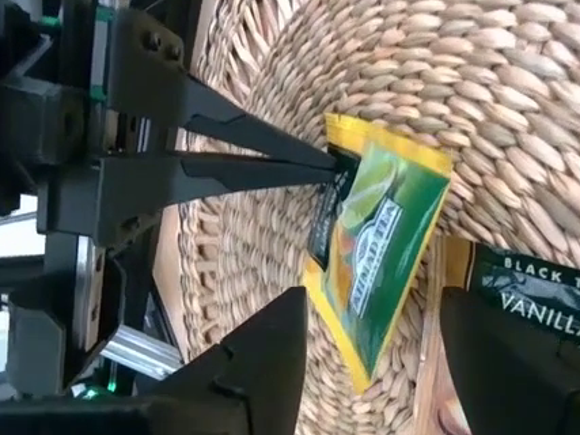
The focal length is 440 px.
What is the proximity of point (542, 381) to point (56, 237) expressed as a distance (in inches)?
5.87

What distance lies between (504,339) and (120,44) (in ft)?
0.431

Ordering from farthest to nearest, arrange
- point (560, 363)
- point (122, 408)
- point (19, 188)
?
point (19, 188)
point (560, 363)
point (122, 408)

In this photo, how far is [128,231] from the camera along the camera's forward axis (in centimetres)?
15.4

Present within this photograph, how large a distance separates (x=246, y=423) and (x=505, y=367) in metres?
0.044

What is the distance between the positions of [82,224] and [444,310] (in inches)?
4.47

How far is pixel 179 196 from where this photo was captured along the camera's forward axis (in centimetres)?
15.6

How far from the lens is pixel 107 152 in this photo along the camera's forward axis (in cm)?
14.8

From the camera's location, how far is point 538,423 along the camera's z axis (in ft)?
0.201

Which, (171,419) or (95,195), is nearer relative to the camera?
(171,419)

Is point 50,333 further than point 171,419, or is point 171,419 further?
point 50,333

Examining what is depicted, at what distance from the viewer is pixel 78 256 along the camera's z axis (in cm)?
15.7

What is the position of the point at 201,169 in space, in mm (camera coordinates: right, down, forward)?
(-29, -16, 155)

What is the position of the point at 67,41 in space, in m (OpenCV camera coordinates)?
(-0.065, -0.052, 0.138)

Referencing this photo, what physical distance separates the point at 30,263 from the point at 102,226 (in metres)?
0.270

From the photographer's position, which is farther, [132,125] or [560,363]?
[132,125]

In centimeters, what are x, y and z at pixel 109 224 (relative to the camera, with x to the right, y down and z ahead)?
(-5.7, 0.2, 14.9)

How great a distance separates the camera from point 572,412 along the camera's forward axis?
0.175ft

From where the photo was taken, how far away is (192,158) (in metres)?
0.155

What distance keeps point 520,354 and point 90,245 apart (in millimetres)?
137

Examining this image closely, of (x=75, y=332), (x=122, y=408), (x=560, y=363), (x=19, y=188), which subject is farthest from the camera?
(x=75, y=332)

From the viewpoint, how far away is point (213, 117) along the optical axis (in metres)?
0.159

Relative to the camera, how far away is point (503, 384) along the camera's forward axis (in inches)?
2.80
